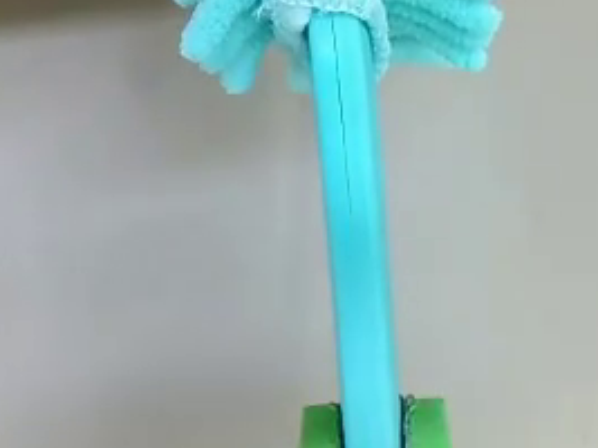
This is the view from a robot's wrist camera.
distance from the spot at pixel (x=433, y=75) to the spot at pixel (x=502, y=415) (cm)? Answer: 17.2 cm.
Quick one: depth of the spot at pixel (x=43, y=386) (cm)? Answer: 34.6 cm.
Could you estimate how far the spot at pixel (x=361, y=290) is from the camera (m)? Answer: 0.123 m.
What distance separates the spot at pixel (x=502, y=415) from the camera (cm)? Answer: 38.4 cm.
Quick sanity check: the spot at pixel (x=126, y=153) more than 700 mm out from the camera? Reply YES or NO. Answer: NO.
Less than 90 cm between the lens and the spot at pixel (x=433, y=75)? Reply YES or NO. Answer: YES.
